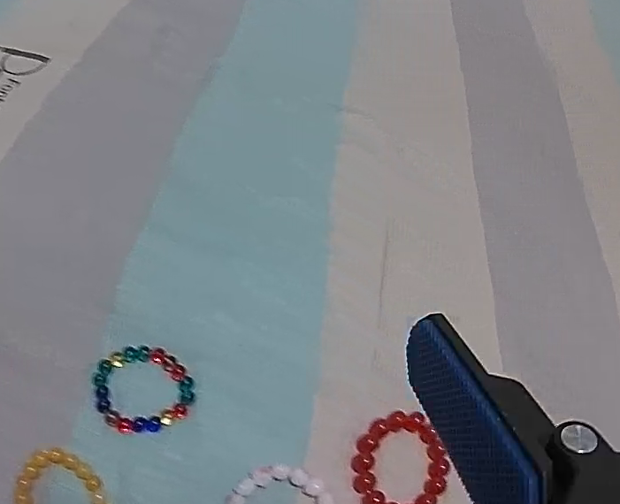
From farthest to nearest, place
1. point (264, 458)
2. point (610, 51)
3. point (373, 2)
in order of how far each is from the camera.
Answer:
1. point (610, 51)
2. point (373, 2)
3. point (264, 458)

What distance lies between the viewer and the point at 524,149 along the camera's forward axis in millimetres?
586

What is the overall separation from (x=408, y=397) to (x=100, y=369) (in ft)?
0.69

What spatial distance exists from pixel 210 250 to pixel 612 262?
0.40m

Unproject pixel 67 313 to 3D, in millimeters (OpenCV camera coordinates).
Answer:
(-167, 47, 356)

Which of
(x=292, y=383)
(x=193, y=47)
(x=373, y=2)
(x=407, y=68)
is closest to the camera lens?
(x=292, y=383)

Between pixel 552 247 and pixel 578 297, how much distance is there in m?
0.06

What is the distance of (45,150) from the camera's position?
0.44 m

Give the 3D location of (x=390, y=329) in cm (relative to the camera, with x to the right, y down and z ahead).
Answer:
(6.2, 5.9, 40.7)

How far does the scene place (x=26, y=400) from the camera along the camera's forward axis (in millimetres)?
311

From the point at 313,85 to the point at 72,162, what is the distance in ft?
0.90

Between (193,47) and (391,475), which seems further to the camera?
(193,47)

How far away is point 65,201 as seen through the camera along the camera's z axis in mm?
414

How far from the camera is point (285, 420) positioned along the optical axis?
0.35 meters

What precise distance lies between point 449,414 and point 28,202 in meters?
0.40

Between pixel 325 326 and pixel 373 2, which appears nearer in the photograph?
pixel 325 326

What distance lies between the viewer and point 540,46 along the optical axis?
735 mm

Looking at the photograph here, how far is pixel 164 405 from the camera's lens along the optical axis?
0.34m

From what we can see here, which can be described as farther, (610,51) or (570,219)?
(610,51)

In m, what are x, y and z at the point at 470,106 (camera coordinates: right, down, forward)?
(0.196, -0.164, 0.615)

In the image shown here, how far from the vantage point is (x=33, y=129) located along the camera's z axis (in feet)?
1.50

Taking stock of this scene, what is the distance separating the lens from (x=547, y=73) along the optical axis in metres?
0.70

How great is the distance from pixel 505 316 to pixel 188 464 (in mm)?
272
